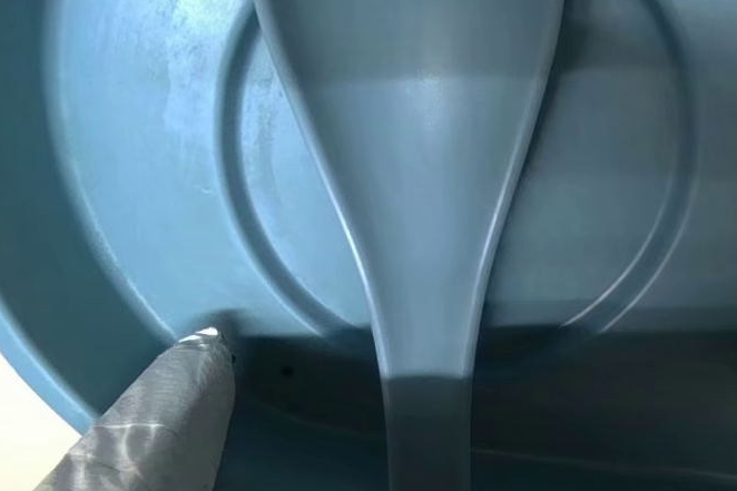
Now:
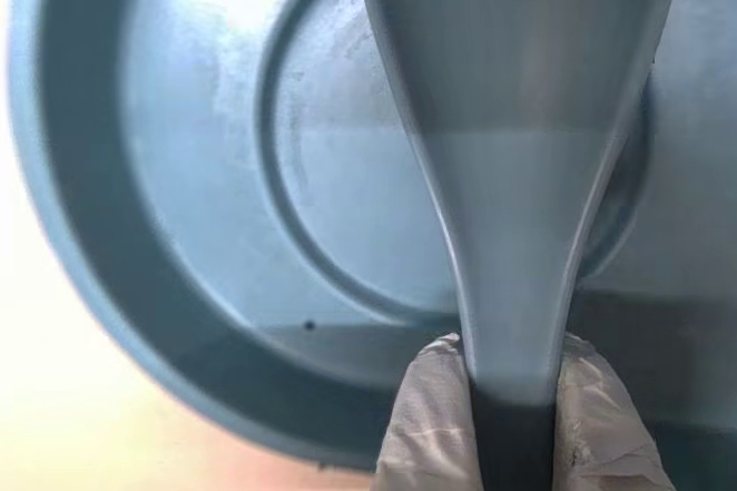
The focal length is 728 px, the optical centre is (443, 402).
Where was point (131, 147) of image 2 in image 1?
[64, 173]
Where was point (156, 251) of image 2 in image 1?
[99, 294]
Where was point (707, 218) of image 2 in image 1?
out of view
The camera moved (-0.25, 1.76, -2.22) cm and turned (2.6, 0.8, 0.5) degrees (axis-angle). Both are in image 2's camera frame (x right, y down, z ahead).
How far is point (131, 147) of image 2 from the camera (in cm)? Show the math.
In image 1: (64, 173)
Lens distortion: small
Corrected for the turn = (64, 173) rotated by (-2.6, -0.8, -0.5) degrees = (54, 211)
Disparity in x = 54 - 131 = -77 px
Pixels from centre = 54 - 443 = -389 px
Depth = (focal length * move right - pixels from centre * move ahead) / disparity = (728 * (-0.25) - (-389) * (-2.22)) / (-77) = (-182 - 863.58) / (-77) = -1045.58 / (-77) = 13.6 cm
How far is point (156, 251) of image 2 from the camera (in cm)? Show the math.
In image 1: (99, 294)
Lens distortion: small
Corrected for the turn = (99, 294) rotated by (-2.6, -0.8, -0.5) degrees = (88, 330)
Disparity in y = 330 - 251 = 79 px
Pixels from centre = 330 - 402 = -72 px
Depth = (focal length * move down - pixels from centre * move ahead) / disparity = (728 * 1.76 - (-72) * (-2.22)) / 79 = (1281.28 - 159.84) / 79 = 1121.44 / 79 = 14.2 cm
